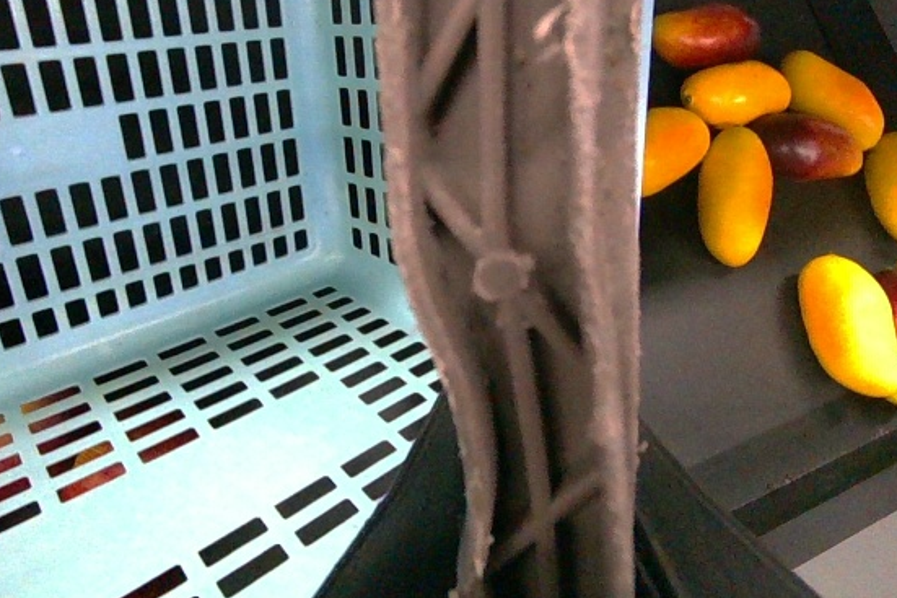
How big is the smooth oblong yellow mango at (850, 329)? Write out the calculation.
Physical size ≈ 12.0 cm
Edges: (832, 255), (867, 395)
Size in pixels = √((867 - 832)² + (395 - 255)²) = 144 px
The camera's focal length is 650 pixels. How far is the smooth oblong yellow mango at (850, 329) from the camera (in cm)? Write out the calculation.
Depth = focal length · physical size / size in pixels = 650 · 12.0 / 144 = 54.2 cm
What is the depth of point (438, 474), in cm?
7.3
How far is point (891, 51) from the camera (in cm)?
70.2
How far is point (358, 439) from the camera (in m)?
0.268
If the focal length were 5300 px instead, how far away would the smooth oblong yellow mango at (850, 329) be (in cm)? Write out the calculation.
Depth = focal length · physical size / size in pixels = 5300 · 12.0 / 144 = 441.7 cm
